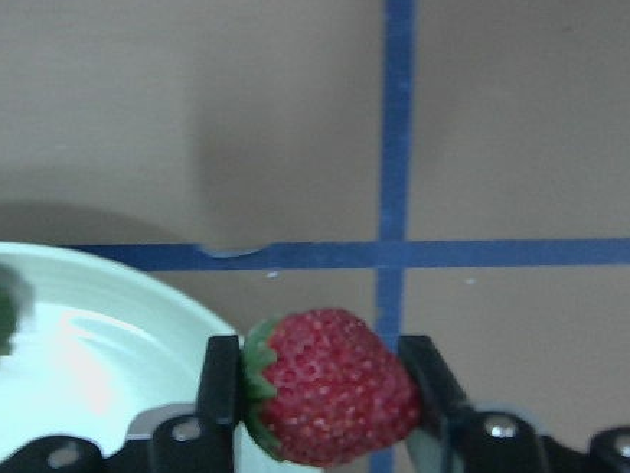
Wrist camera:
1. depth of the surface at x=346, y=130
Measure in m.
0.222 m.
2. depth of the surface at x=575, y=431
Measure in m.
0.273 m.
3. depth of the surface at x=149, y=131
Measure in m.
0.214 m.
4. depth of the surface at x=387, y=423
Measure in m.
0.132 m.
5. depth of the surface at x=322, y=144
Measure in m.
0.222 m.
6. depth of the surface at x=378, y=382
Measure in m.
0.133 m.
